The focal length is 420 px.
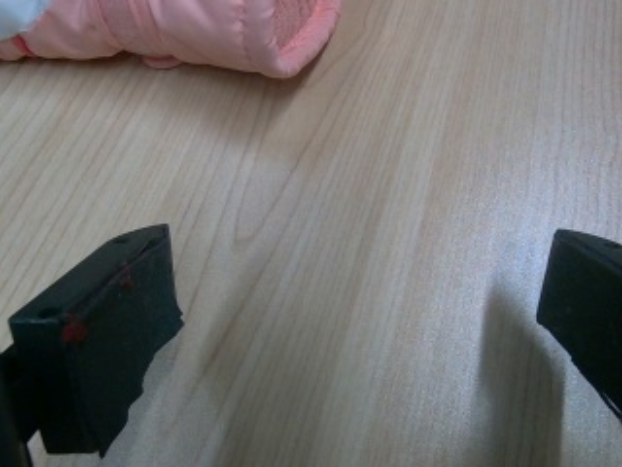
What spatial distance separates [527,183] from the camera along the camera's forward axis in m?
0.12

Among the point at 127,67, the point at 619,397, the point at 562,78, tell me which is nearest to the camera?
the point at 619,397

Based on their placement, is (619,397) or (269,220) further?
(269,220)

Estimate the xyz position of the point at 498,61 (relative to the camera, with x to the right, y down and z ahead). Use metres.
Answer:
(0.063, -0.057, 0.139)

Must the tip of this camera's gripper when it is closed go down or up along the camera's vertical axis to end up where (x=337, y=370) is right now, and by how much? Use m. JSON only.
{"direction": "down", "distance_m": 0.026}

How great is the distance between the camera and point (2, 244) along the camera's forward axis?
0.420 ft

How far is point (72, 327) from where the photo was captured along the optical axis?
6.1cm

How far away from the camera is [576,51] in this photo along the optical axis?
137mm

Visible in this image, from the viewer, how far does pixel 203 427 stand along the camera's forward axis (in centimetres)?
10.1

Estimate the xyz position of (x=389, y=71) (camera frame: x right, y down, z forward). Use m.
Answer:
(0.027, -0.055, 0.141)

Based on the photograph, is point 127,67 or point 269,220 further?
point 127,67

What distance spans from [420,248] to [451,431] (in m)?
0.04

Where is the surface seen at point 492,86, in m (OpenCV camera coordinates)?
(0.059, -0.047, 0.135)

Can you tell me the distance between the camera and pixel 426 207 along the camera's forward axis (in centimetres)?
11.9

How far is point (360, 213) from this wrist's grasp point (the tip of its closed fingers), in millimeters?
15

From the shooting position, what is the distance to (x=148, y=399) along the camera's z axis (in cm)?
10.4

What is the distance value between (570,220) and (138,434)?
12.4 cm

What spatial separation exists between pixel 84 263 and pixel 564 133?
13.2 centimetres

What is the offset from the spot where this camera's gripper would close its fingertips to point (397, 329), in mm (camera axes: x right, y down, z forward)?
(10, 17, -8)

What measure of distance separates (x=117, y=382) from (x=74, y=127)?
106 mm

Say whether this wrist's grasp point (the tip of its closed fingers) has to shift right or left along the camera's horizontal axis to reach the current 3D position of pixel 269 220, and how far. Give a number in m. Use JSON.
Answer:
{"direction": "left", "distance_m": 0.024}

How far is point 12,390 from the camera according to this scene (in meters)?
0.06

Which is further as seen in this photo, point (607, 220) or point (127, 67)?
point (127, 67)

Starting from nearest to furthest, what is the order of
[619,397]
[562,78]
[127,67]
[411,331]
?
[619,397], [411,331], [562,78], [127,67]

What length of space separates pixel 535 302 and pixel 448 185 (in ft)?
0.13

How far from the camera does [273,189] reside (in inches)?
4.97

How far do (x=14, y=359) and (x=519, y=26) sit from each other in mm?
168
